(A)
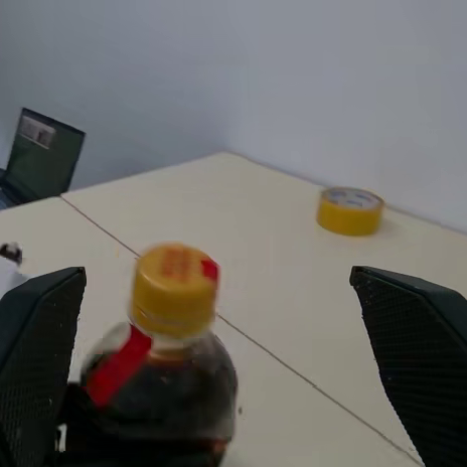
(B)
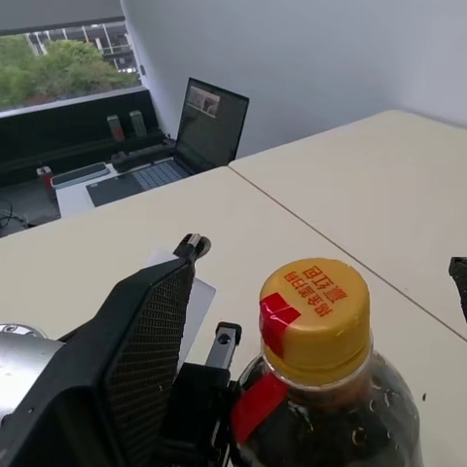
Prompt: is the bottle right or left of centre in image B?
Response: right

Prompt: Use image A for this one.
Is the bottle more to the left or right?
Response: left

